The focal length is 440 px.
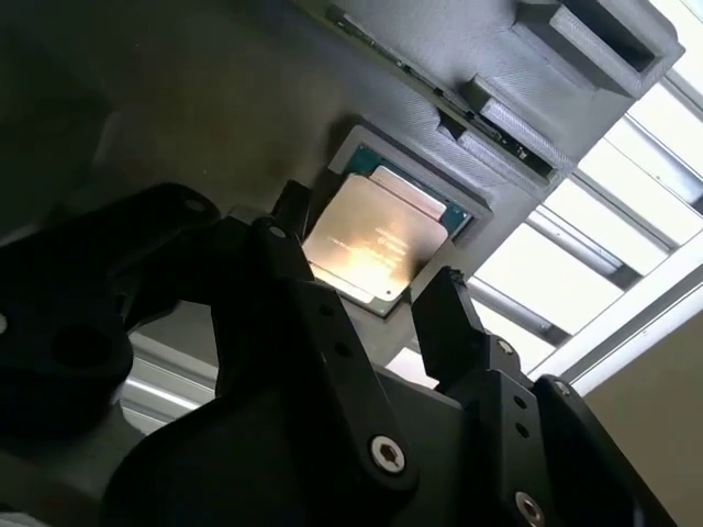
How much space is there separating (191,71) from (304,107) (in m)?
0.037

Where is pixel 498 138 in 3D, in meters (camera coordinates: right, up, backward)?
(0.043, 0.036, -0.125)

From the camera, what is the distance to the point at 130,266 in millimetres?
80

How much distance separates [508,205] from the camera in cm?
16.0

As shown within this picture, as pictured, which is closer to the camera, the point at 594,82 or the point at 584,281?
the point at 594,82

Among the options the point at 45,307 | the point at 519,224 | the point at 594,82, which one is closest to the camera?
the point at 45,307

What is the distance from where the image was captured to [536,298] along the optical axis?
0.192 metres

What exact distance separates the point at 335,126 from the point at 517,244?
0.089 meters

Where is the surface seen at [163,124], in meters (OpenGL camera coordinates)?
(-0.063, 0.047, -0.146)

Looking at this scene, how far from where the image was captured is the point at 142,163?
0.501 feet

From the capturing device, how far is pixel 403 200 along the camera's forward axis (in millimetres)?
145

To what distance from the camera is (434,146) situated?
14.9 cm

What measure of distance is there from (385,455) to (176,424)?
31mm

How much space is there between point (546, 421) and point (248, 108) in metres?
0.126

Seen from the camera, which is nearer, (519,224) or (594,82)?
(594,82)

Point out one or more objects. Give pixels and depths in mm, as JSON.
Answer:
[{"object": "chip", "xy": [386, 225], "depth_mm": 149}]

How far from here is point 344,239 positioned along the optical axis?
15.2 cm

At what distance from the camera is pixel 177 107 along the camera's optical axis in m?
0.143
